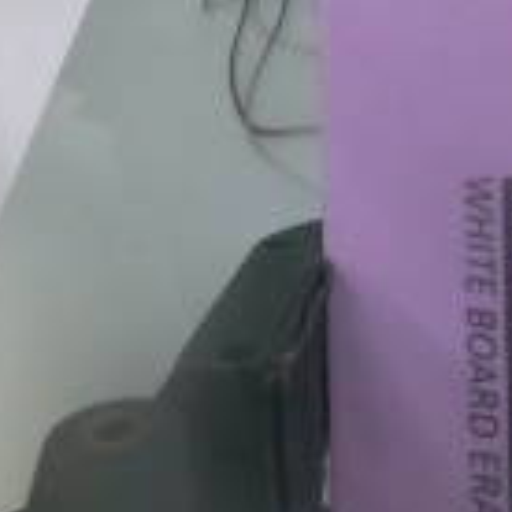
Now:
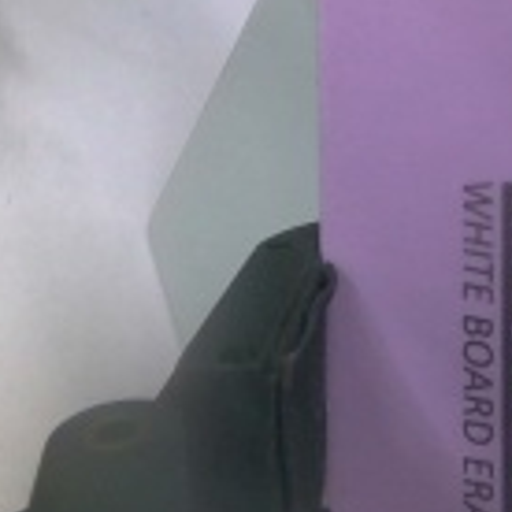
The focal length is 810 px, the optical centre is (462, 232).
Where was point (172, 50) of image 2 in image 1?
out of view
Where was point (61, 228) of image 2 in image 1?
out of view
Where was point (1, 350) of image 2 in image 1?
out of view
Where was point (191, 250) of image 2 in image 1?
out of view
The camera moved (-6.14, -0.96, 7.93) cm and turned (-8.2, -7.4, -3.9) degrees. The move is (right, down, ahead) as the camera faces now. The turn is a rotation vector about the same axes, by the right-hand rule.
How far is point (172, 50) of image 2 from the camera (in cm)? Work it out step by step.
In image 1: out of view, so can't triangulate
Estimated depth ≈ 31.0 cm
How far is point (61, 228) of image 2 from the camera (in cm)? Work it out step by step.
In image 1: out of view, so can't triangulate
Estimated depth ≈ 26.0 cm
